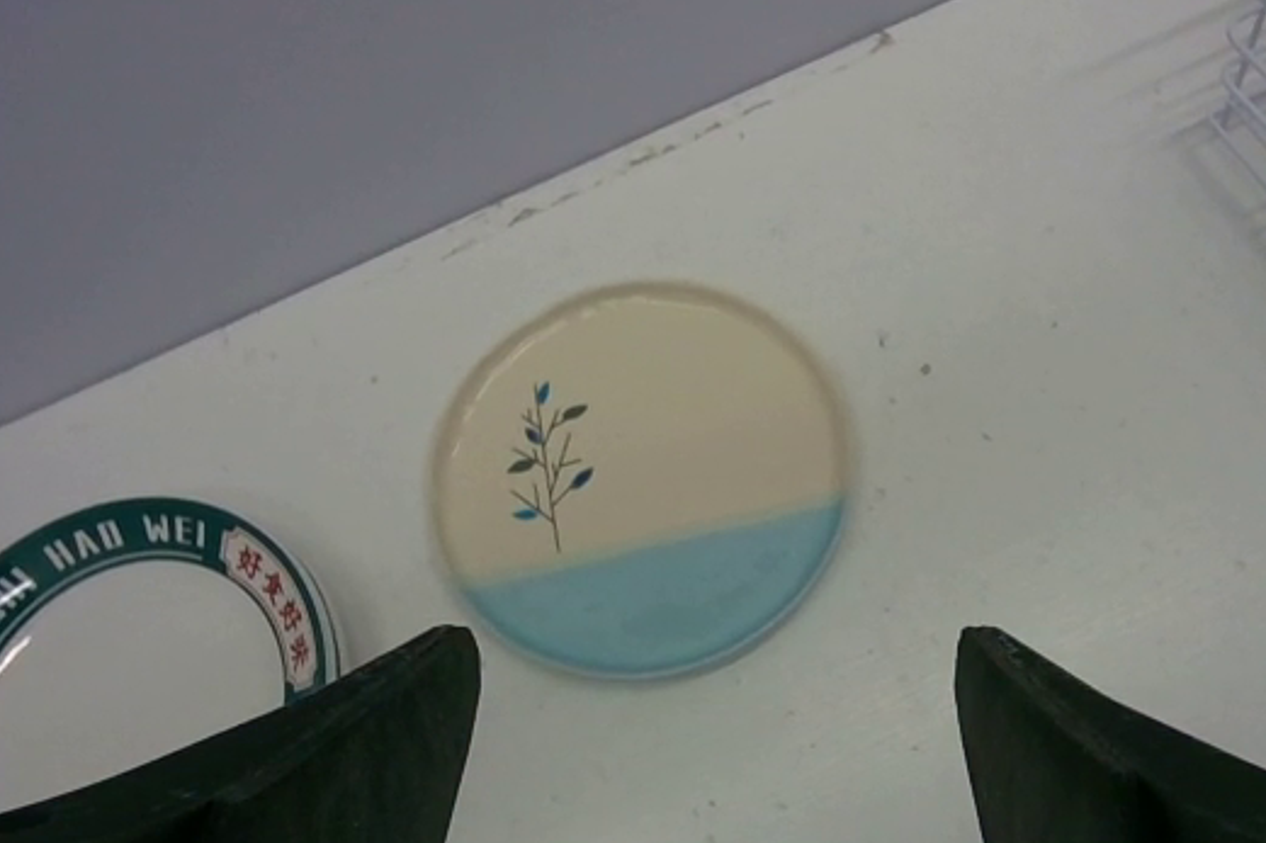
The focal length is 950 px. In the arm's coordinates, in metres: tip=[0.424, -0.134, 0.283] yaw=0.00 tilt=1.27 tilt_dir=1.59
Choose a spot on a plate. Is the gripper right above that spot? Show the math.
Plate: pixel (642, 462)
Spot straight below the gripper: (787, 821)
Gap right in the image ≈ -0.067 m
Gap up in the image ≈ 0.171 m
Image right, in the arm's axes = (cos(yaw), sin(yaw)) = (cos(0.00), sin(0.00)) = (1.000, 0.000)
Image up, in the arm's axes = (-sin(yaw), cos(yaw)) = (0.000, 1.000)
Move = gap right × image right + gap up × image up = -0.067 × (1.000, 0.000) + 0.171 × (0.000, 1.000) = (-0.067, 0.171) m
New position = tip + move = (0.424, -0.134) + (-0.067, 0.171) = (0.357, 0.037) m
Length of the move = √((-0.067)² + 0.171²) = 0.184 m
Lined up (within 0.02 m)? 0.184 ≥ 0.02, so no
